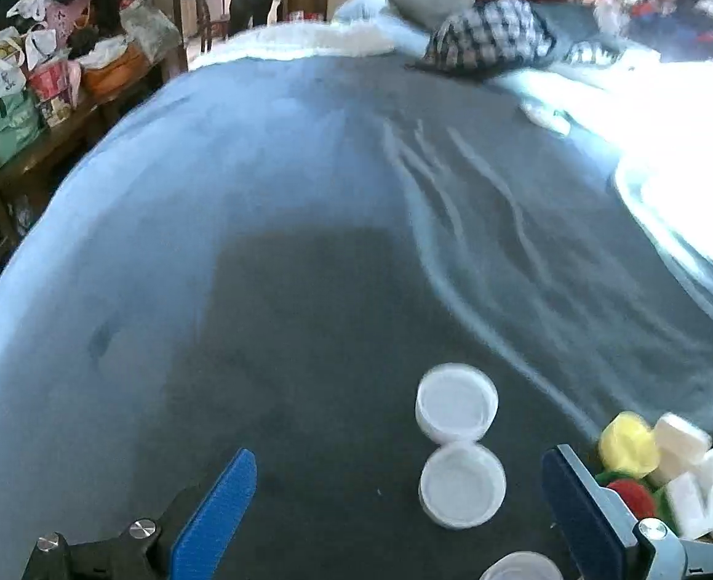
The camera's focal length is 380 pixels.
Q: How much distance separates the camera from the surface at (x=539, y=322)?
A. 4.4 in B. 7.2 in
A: B. 7.2 in
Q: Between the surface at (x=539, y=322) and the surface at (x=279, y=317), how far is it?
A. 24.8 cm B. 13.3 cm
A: B. 13.3 cm
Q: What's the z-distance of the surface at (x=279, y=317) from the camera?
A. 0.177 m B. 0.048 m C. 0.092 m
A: A. 0.177 m
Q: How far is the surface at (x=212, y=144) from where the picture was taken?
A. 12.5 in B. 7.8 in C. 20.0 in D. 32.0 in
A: A. 12.5 in
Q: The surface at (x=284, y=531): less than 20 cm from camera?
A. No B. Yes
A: B. Yes
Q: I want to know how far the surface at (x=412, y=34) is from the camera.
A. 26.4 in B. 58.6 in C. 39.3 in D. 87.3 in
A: A. 26.4 in
